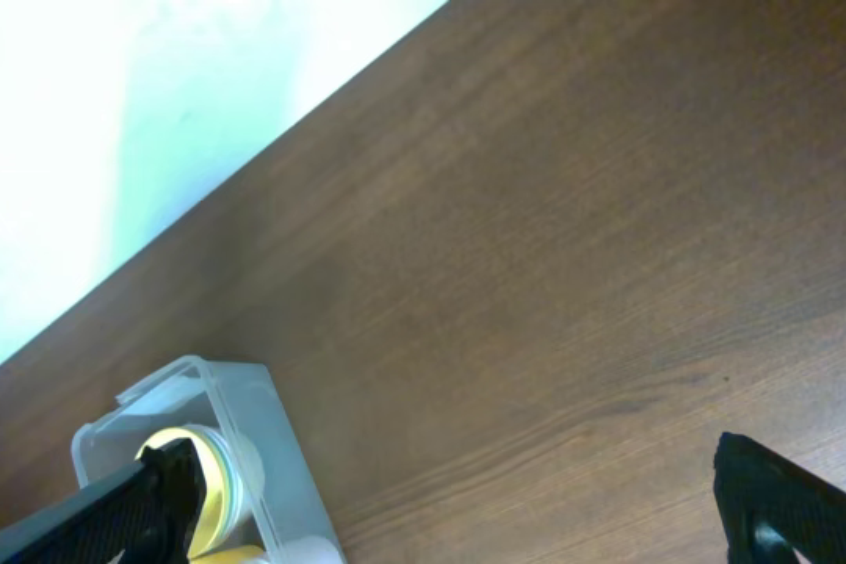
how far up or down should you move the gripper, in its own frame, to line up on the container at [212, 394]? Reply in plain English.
For the arm to point straight at the container at [212, 394], its up/down shift in the gripper's own frame is 20.3 centimetres down.
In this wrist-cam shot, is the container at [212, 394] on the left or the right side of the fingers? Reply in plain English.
The side of the gripper that the container at [212, 394] is on is the left.
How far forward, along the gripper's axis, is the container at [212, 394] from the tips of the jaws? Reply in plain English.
For the fingertips to be even with the container at [212, 394], the arm must advance 28.7 centimetres.
